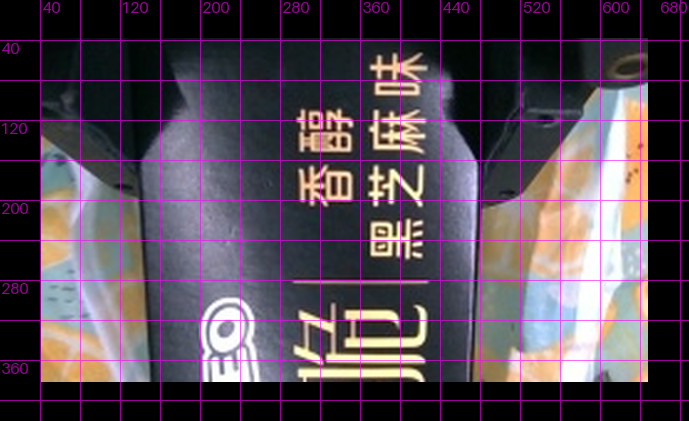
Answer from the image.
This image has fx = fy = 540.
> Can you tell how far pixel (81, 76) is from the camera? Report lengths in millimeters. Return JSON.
{"estimate_mm": 71}
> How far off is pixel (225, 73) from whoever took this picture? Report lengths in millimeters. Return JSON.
{"estimate_mm": 81}
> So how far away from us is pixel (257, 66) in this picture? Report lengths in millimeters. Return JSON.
{"estimate_mm": 81}
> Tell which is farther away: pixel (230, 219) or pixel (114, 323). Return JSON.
{"estimate": "pixel (114, 323)"}
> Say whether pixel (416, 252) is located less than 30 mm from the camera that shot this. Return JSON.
{"estimate": false}
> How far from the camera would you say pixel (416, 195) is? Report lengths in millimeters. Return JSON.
{"estimate_mm": 84}
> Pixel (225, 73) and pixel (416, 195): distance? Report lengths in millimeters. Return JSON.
{"estimate_mm": 34}
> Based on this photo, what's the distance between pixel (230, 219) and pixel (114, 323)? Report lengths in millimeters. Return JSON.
{"estimate_mm": 118}
